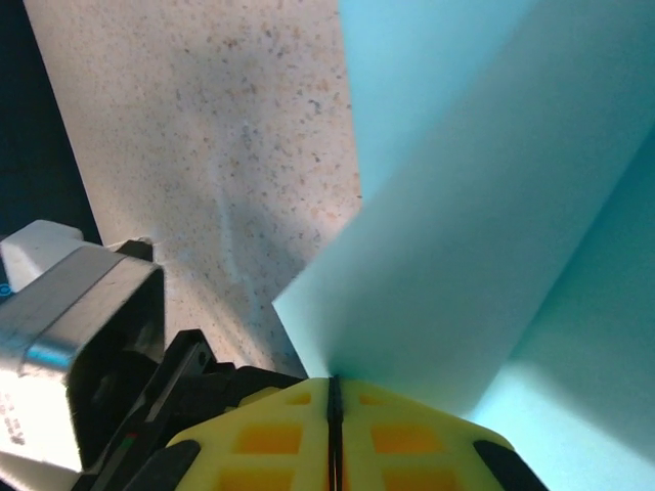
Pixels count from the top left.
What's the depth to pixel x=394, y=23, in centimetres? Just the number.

8.9

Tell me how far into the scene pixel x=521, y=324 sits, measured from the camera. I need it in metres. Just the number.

0.087

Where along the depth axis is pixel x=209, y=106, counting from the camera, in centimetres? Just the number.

17.2

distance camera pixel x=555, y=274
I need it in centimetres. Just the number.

7.9

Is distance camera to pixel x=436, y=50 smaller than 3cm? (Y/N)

N

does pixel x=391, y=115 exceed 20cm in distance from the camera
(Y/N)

N

